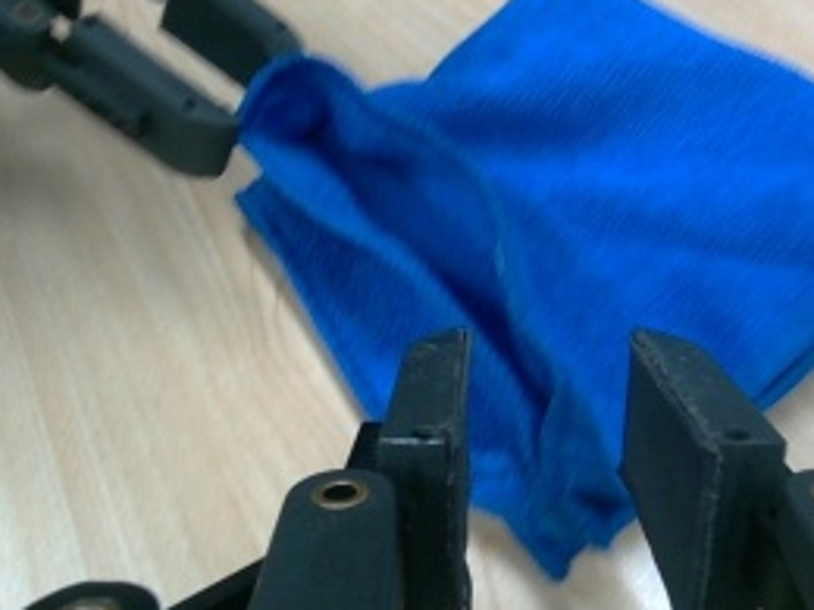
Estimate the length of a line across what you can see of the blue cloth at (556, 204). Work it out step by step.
Physical size ≈ 13.7 cm
Endpoints: (349, 381), (740, 48)
Size in pixels = √((740 − 349)² + (381 − 48)²) = 514 px
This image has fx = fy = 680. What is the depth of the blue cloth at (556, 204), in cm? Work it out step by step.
Distance = focal length × physical size ÷ size in pixels = 680 × 13.7 ÷ 514 = 18.1 cm
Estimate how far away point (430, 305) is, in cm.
17.0
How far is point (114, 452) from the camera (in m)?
0.17
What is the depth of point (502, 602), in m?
0.14
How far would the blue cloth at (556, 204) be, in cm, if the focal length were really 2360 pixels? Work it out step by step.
Distance = focal length × physical size ÷ size in pixels = 2360 × 13.7 ÷ 514 = 62.9 cm
